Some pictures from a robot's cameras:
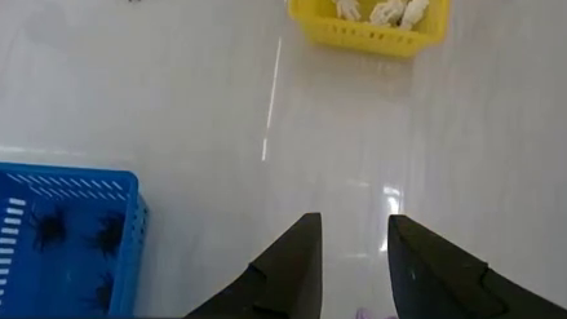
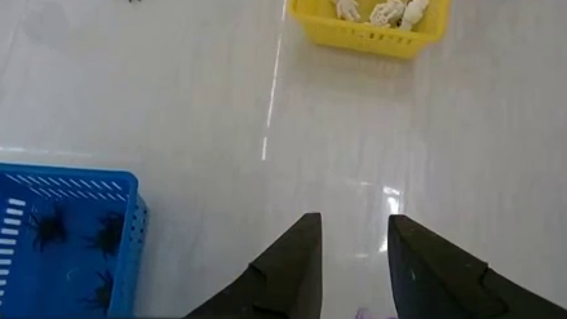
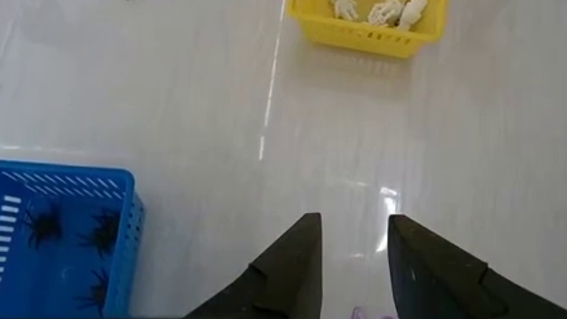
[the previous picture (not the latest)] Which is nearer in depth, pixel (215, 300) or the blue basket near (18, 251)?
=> pixel (215, 300)
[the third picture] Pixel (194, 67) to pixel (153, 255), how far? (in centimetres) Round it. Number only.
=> 15
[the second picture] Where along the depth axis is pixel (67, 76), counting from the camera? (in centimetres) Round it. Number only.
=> 35
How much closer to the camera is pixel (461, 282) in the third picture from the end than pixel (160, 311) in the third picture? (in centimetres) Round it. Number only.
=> 24
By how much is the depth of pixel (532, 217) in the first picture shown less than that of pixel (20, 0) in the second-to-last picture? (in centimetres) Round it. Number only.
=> 7
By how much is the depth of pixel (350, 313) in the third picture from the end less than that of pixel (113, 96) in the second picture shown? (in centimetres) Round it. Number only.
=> 5
